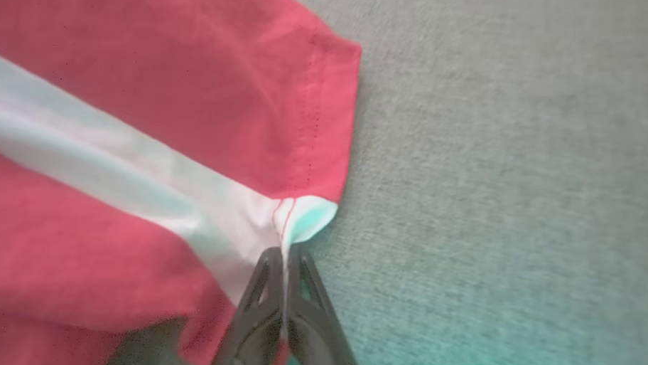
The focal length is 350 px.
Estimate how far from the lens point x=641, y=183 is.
~114 mm
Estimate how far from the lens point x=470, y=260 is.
~104 mm
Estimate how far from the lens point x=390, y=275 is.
~103 mm
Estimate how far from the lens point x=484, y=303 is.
~97 mm
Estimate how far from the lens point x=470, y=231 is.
~109 mm
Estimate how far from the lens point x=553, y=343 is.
~90 mm
